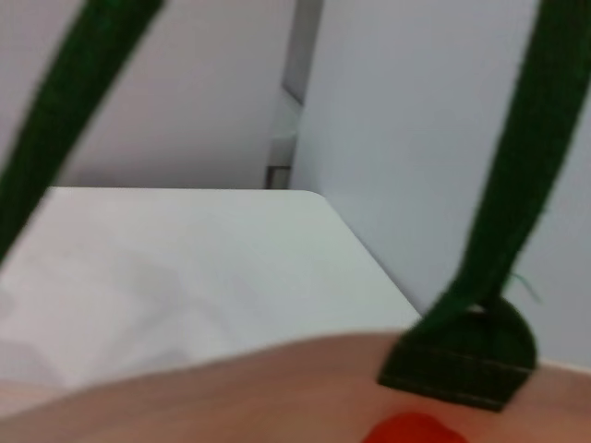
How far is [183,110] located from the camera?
0.781 meters

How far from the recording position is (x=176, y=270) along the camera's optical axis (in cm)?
56.4

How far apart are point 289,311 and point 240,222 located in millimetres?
182

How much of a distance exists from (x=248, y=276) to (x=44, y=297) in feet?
0.623

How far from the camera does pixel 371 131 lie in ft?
2.282

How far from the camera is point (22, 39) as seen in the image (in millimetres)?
651

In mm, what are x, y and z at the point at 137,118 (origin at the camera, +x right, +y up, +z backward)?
(-222, 141, -757)

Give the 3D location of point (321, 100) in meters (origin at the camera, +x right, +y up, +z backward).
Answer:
(0.030, 0.183, -0.834)

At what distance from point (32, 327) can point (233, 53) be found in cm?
46.3

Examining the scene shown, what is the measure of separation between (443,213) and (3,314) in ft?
1.339

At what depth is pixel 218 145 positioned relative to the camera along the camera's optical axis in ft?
2.735

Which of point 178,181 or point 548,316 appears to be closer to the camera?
point 548,316

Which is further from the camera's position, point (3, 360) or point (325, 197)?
point (325, 197)

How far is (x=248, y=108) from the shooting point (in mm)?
827

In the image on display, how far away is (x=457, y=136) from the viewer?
53.7cm

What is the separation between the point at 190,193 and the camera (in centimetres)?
72.8
